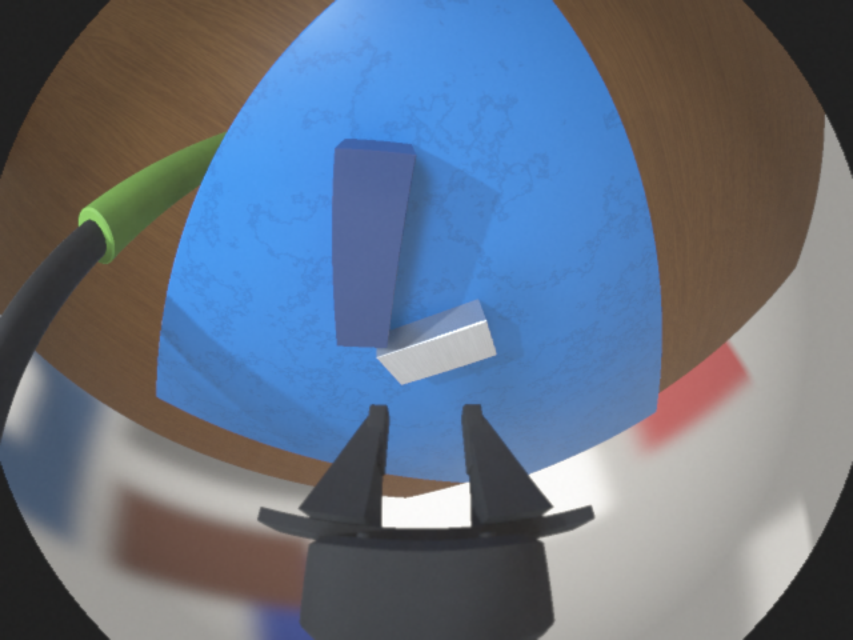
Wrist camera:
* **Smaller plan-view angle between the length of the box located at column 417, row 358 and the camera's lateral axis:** 21 deg
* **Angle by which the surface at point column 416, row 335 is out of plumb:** 0 deg
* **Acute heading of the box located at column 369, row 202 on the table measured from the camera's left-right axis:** 80 deg
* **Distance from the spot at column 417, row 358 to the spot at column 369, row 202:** 218 millimetres
